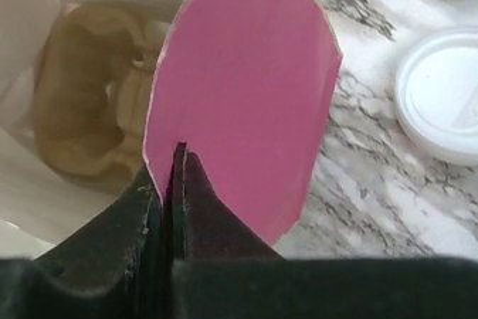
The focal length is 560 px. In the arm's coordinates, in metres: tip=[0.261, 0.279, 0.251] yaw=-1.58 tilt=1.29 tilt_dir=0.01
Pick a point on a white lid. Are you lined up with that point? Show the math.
White lid: pixel (471, 90)
Going straight down, the gripper lands at: (173, 167)
Offset right in the picture ≈ 0.169 m
Offset up in the picture ≈ 0.106 m
Picture right, in the arm's axes = (cos(yaw), sin(yaw)) = (cos(-1.58), sin(-1.58)) = (-0.009, -1.000)
Picture up, in the arm's axes = (-sin(yaw), cos(yaw)) = (1.000, -0.009)
Move = offset right * picture right + offset up * picture up = 0.169 * (-0.009, -1.000) + 0.106 * (1.000, -0.009) = (0.104, -0.170) m
Goal = tip + move = (0.261, 0.279) + (0.104, -0.170) = (0.365, 0.109) m
Distance to move = sqrt(0.104^2 + (-0.170)^2) = 0.199 m
Lined up (within 0.02 m)? 0.199 >= 0.02, so no
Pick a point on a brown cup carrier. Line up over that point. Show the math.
Brown cup carrier: pixel (99, 58)
Going straight down, the gripper lands at: (173, 167)
Offset right in the picture ≈ -0.066 m
Offset up in the picture ≈ 0.114 m
Picture right, in the arm's axes = (cos(yaw), sin(yaw)) = (cos(-1.58), sin(-1.58)) = (-0.009, -1.000)
Picture up, in the arm's axes = (-sin(yaw), cos(yaw)) = (1.000, -0.009)
Move = offset right * picture right + offset up * picture up = -0.066 * (-0.009, -1.000) + 0.114 * (1.000, -0.009) = (0.115, 0.065) m
Goal = tip + move = (0.261, 0.279) + (0.115, 0.065) = (0.376, 0.344) m
Distance to move = sqrt(0.115^2 + 0.065^2) = 0.132 m
Lined up already (within 0.02 m)? 0.132 >= 0.02, so no
